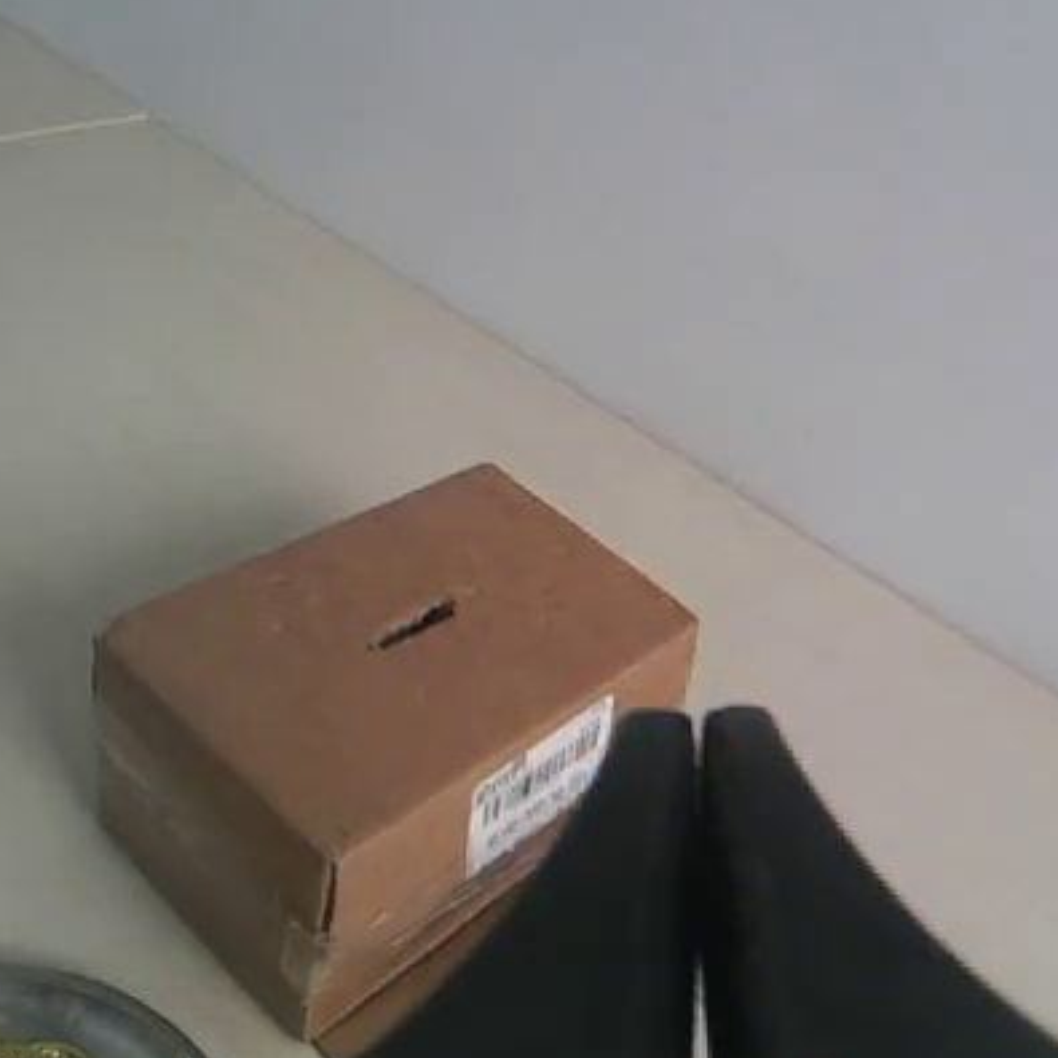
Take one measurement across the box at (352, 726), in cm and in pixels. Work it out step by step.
True size ≈ 21.7 cm
Opposite edges: (173, 906), (565, 514)
Apparent size = √((565 − 173)² + (906 − 514)²) = 554 px
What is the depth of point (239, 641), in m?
0.483
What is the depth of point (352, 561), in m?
0.533
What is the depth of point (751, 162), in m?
0.744
